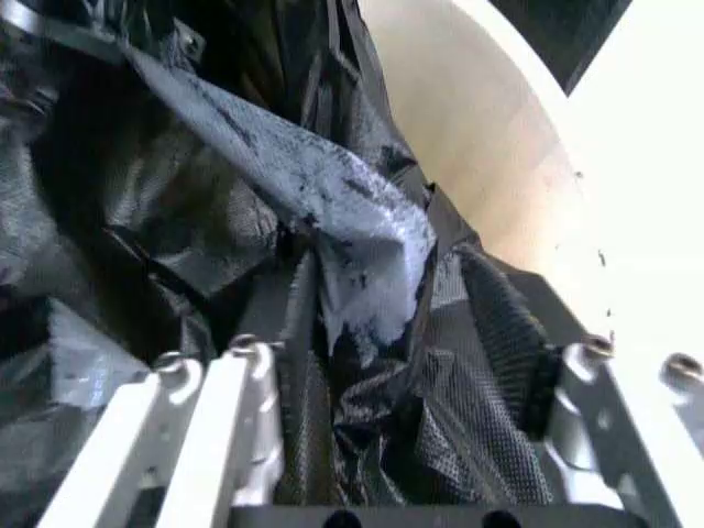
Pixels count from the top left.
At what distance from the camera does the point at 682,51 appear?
In this image, the depth of the point at 682,51 is roughly 0.313 meters.
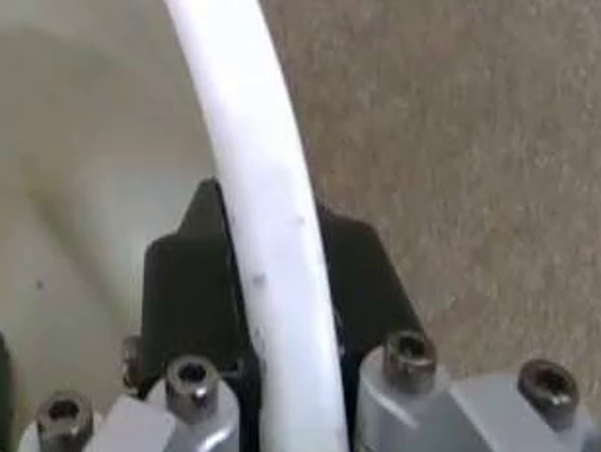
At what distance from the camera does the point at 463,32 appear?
In this image, the depth of the point at 463,32 is roughly 0.366 meters.
